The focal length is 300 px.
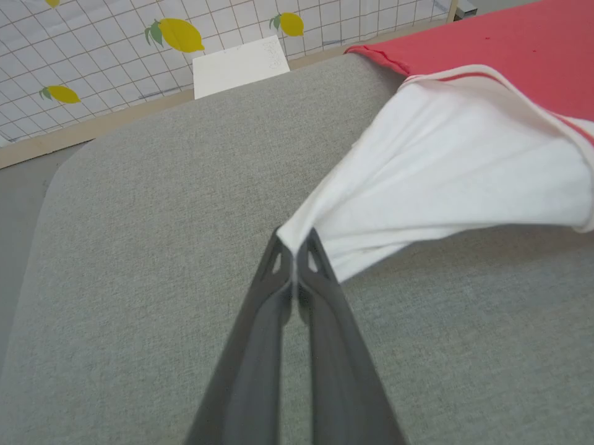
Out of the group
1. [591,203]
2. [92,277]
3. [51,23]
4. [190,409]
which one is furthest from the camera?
[51,23]

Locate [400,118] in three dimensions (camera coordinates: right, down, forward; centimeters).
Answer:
(5.1, -5.1, 14.8)

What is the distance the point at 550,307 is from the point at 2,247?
1083 millimetres

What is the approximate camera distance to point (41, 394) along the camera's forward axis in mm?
189

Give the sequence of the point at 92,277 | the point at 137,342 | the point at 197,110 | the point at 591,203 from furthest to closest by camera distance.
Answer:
the point at 197,110 → the point at 92,277 → the point at 137,342 → the point at 591,203

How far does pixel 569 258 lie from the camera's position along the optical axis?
0.167 m

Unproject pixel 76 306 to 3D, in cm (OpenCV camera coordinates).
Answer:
(-16.1, 6.2, 21.1)

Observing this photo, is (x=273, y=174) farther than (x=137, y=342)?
Yes

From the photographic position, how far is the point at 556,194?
0.420 feet

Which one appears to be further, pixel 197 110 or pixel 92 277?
pixel 197 110

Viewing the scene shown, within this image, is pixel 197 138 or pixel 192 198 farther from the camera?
pixel 197 138

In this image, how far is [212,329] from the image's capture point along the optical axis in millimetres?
181

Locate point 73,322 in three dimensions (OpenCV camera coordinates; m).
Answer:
(-0.158, 0.072, 0.206)

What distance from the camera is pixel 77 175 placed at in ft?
0.939

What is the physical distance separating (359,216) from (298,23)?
752 mm

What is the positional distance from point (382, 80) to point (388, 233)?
191 millimetres

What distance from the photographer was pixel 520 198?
129 mm

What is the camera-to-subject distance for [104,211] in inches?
9.79

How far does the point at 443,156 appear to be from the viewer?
0.139m

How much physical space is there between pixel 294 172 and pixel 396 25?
2.530ft

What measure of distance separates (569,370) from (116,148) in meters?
0.374

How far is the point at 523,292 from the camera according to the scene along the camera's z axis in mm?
163

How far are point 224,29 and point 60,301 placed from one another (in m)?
0.685
